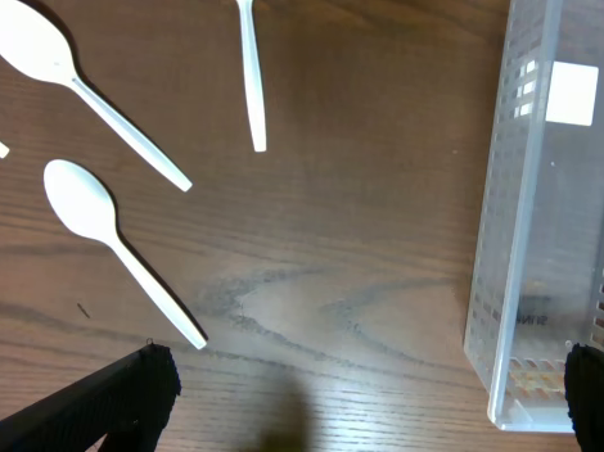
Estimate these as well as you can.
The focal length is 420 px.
how much left or right till im lined up with the white plastic spoon at <252, 93>
1: right by 0.081 meters
2: left by 0.081 meters
2
How far is the slim white handle at <121, 125> from me, looking through this camera?
1: 0.484 meters
2: 0.174 meters
3: 0.290 meters
3
How far sideways must you move the gripper to be aligned with the slim white handle at <121, 125>?
1: left by 0.171 meters
2: right by 0.171 meters
1
Does the TCP fall short of the white plastic spoon at <252, 93> after 0.33 meters along its heading?
1: Yes
2: No
2
